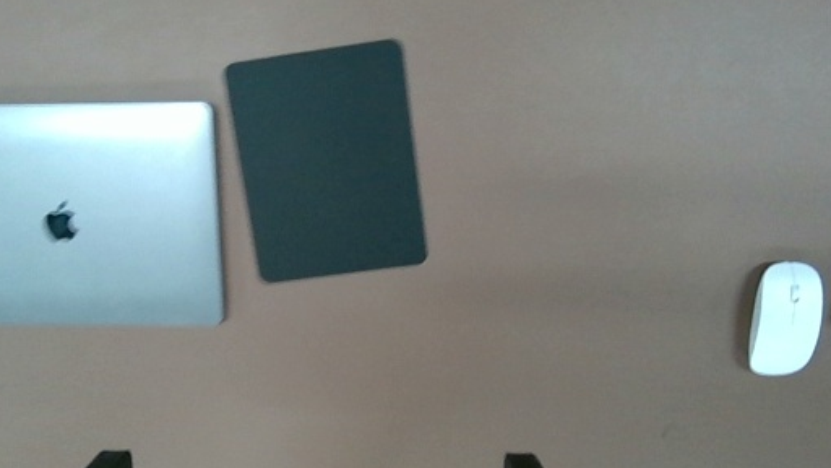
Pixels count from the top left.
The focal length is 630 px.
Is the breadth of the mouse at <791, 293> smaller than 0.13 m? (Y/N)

Y

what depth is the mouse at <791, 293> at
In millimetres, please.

About 578 mm

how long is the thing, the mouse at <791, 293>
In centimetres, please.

About 11.0 cm

